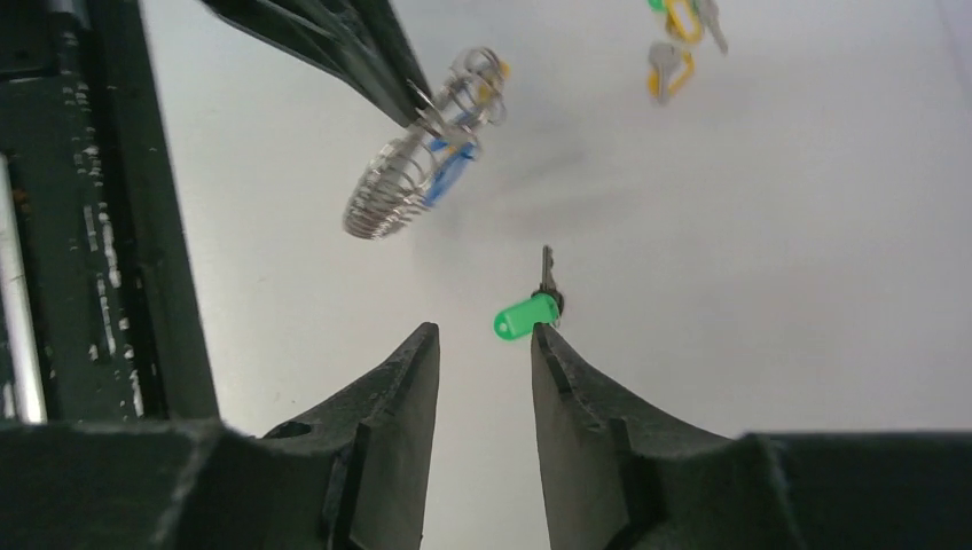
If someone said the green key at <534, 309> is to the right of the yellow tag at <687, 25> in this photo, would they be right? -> no
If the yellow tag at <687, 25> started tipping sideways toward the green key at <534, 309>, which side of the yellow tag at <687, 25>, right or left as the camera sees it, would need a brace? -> left
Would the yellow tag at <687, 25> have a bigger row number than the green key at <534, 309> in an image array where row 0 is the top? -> no
